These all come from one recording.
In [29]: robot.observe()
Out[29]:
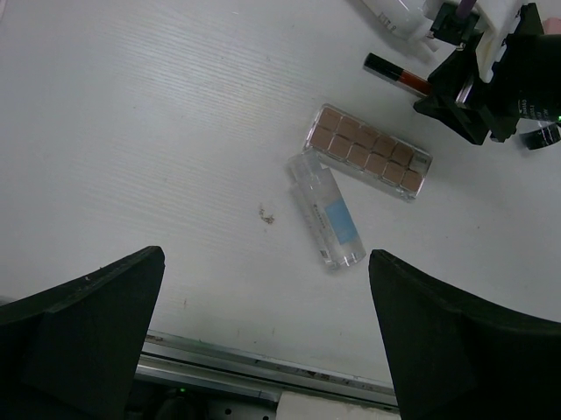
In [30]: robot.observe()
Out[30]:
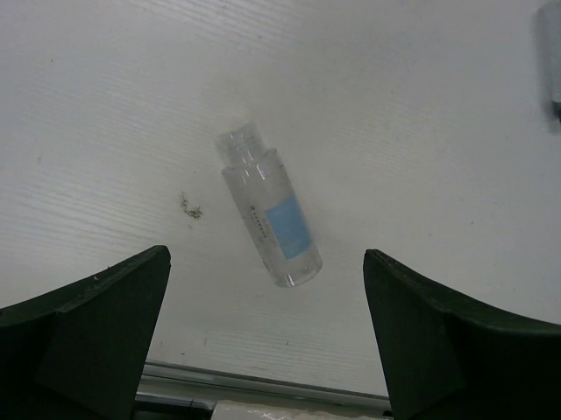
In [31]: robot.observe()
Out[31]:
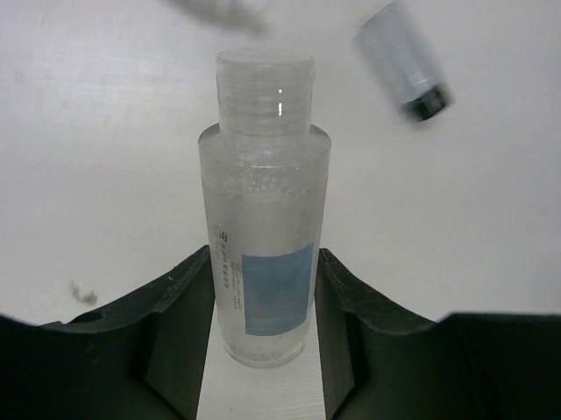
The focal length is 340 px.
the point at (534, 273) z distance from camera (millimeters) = 342
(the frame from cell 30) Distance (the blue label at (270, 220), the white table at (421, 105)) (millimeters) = 144
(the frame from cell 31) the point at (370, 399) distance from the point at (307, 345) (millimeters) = 235
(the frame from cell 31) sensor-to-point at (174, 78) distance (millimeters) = 245
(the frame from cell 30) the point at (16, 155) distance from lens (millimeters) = 221
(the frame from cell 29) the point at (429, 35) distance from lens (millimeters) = 323
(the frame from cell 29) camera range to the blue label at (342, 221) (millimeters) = 316
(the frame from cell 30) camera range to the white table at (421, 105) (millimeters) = 254
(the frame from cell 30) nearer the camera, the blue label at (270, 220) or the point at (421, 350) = point at (421, 350)
